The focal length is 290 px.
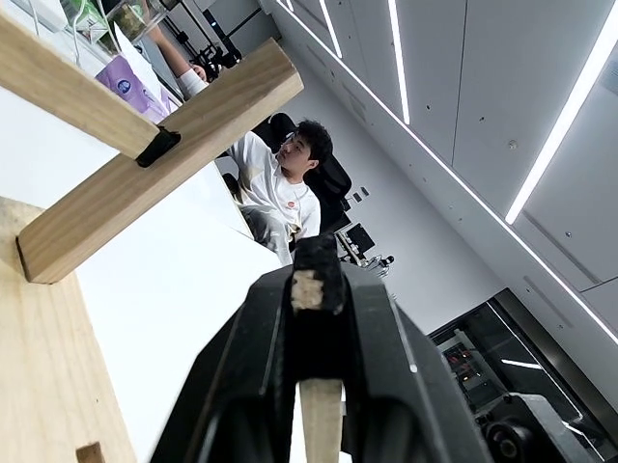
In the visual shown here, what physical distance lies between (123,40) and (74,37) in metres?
0.14

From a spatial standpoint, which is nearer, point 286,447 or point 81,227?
point 286,447

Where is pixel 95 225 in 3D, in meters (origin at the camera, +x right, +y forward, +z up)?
(-0.137, 0.182, 0.017)

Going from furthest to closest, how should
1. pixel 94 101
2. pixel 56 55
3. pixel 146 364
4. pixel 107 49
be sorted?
pixel 107 49
pixel 146 364
pixel 94 101
pixel 56 55

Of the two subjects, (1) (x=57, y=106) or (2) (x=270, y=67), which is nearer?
(1) (x=57, y=106)

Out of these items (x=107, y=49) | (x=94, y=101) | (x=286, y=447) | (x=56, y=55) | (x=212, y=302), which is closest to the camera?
(x=286, y=447)

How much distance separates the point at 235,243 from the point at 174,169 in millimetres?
391

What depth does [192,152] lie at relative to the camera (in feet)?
0.62

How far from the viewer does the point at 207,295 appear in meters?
0.38

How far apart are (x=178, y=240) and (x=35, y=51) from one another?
0.987 feet

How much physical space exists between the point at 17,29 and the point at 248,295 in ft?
0.46

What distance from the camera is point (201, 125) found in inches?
7.48

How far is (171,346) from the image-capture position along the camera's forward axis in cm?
27.5

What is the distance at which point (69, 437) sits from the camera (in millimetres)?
147

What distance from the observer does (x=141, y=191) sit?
0.18 meters

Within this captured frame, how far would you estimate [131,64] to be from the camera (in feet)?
1.42

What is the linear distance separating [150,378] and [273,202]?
110.6 cm

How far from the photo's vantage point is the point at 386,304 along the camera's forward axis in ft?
0.22

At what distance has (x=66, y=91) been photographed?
13.3cm

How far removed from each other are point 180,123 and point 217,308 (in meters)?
0.25

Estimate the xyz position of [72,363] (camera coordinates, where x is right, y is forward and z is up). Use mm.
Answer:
(-142, 171, -65)

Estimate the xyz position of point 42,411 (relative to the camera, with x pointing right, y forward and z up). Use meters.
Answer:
(-0.137, 0.143, -0.079)
